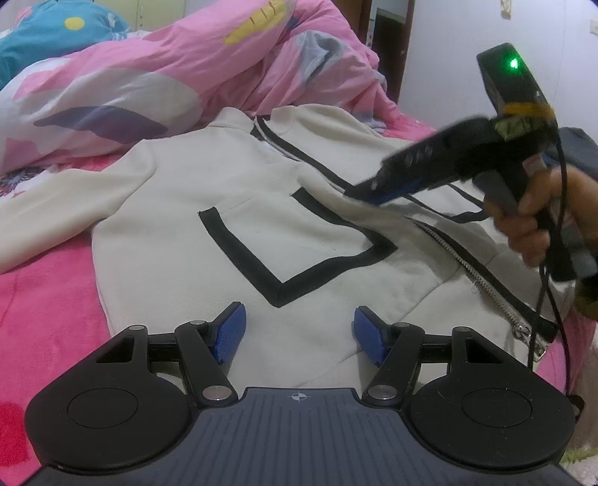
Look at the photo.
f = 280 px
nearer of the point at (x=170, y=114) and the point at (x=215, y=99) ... the point at (x=170, y=114)
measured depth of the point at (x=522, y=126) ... 12.9 cm
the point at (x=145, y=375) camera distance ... 6.1 cm
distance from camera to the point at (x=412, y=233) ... 22.3 cm
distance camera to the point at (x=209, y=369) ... 7.0 cm
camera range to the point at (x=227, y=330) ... 10.9 cm
